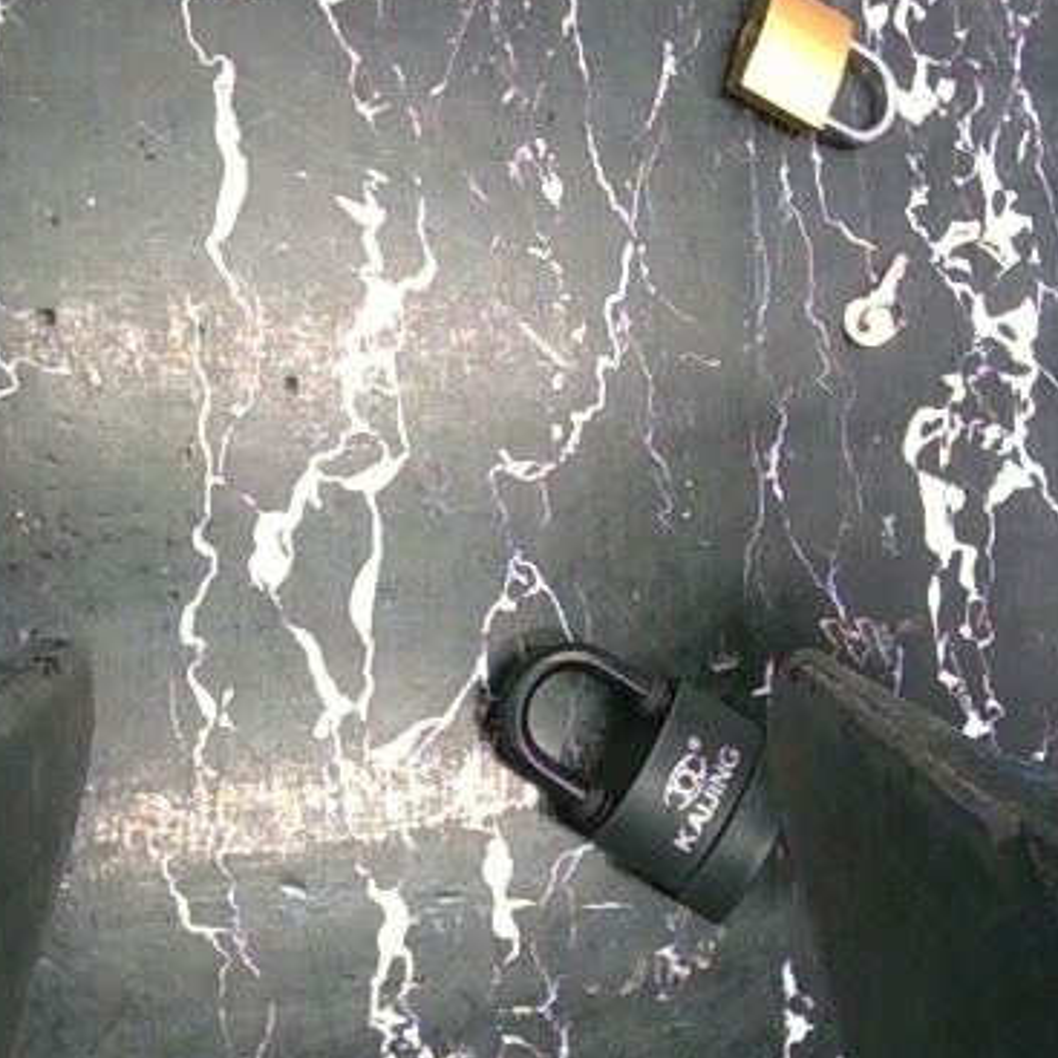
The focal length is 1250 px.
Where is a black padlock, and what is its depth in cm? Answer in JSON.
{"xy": [676, 814], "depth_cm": 34.3}
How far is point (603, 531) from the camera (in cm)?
36.4
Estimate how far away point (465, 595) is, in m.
0.350
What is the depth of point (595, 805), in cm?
34.7
